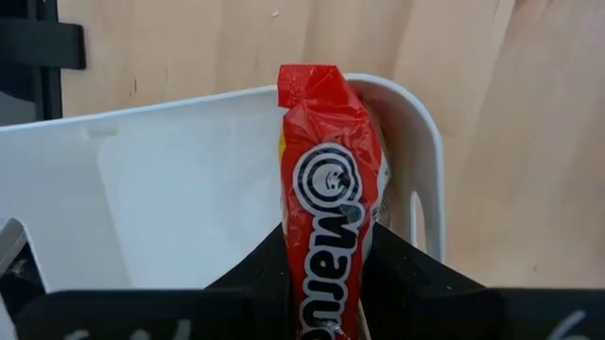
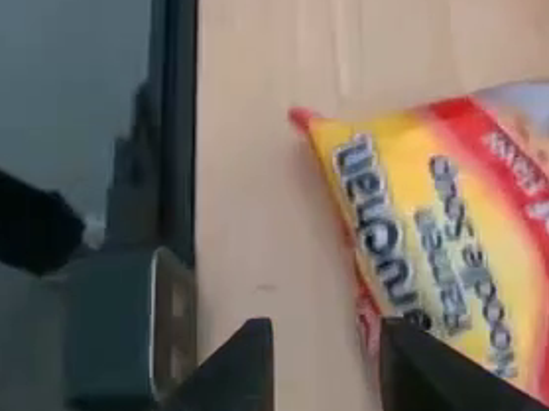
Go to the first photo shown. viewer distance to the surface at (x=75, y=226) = 191 mm.
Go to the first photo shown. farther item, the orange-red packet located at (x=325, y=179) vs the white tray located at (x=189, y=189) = The white tray.
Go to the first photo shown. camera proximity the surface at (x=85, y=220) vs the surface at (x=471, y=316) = The surface at (x=471, y=316).
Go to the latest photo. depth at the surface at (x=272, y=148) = 245 mm.
